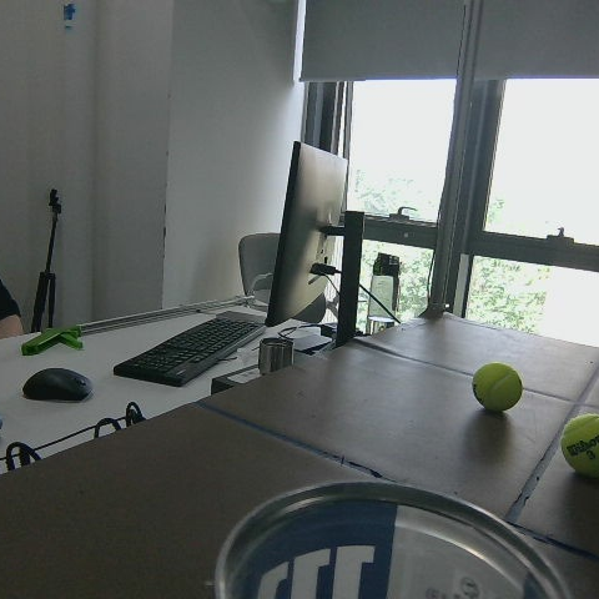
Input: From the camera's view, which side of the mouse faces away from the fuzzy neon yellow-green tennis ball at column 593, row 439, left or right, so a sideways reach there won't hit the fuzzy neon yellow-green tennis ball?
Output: Left.
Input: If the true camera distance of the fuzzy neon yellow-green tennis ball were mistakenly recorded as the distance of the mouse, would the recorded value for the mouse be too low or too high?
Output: Too low.
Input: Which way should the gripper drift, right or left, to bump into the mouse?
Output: Left.
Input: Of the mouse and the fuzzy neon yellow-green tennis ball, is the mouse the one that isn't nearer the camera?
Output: Yes.
